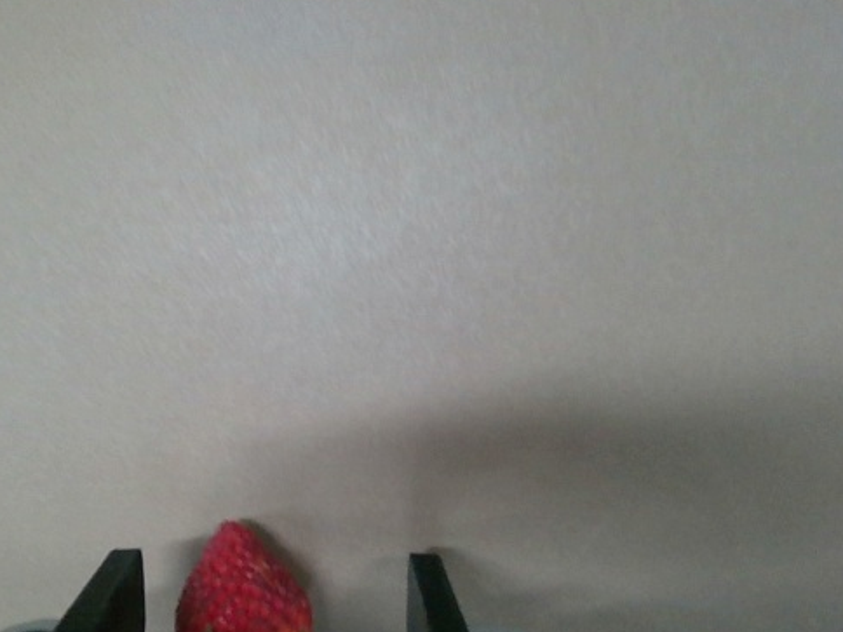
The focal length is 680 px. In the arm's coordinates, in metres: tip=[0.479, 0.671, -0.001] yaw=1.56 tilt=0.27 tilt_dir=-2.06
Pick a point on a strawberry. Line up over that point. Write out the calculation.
Strawberry: at (242, 613)
Going straight down, the gripper lands at: (278, 584)
Gap right in the picture ~ -0.001 m
Gap up in the picture ~ 0.002 m
Picture right, in the arm's axes = (cos(yaw), sin(yaw)) = (cos(1.56), sin(1.56)) = (0.011, 1.000)
Picture up, in the arm's axes = (-sin(yaw), cos(yaw)) = (-1.000, 0.011)
Move = gap right * picture right + gap up * picture up = -0.001 * (0.011, 1.000) + 0.002 * (-1.000, 0.011) = (-0.002, -0.001) m
New position = tip + move = (0.479, 0.671) + (-0.002, -0.001) = (0.477, 0.670) m
Length of the move = sqrt((-0.002)**2 + (-0.001)**2) = 0.002 m
Lined up before the move (within 0.02 m)? 0.002 < 0.02, so yes
